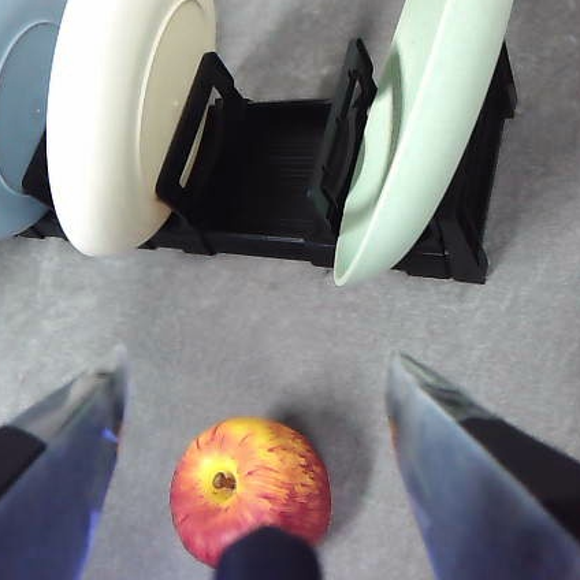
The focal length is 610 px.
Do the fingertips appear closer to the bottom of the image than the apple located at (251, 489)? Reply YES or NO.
NO
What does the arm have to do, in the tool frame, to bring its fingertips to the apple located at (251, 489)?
left: 0.3 cm / down: 12.4 cm / forward: 10.0 cm
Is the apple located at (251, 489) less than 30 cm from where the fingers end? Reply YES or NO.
YES
